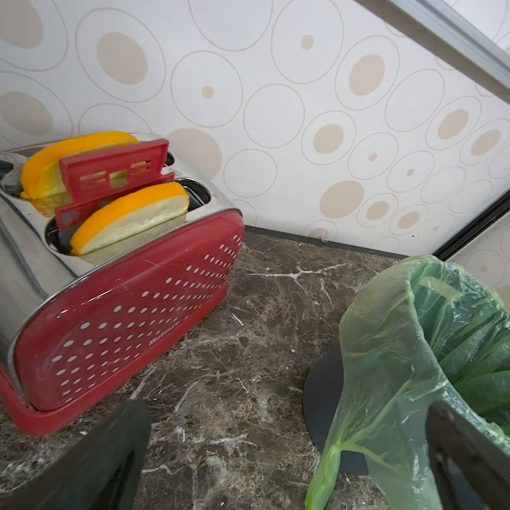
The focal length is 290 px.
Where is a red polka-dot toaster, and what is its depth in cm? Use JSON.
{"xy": [62, 321], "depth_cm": 19.8}
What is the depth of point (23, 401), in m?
0.260
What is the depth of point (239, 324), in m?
0.458
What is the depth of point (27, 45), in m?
0.342
